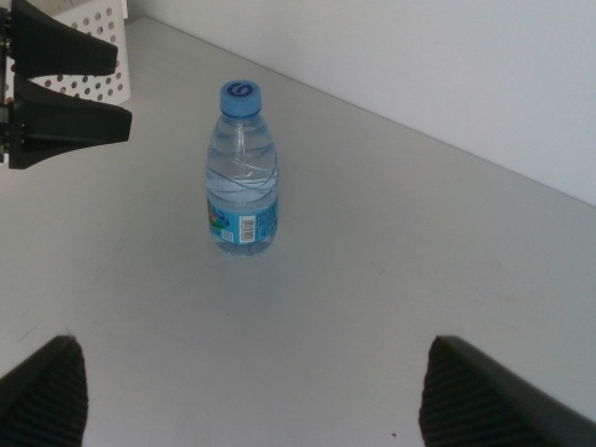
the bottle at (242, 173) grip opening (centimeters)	5.7
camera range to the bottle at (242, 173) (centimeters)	44.5
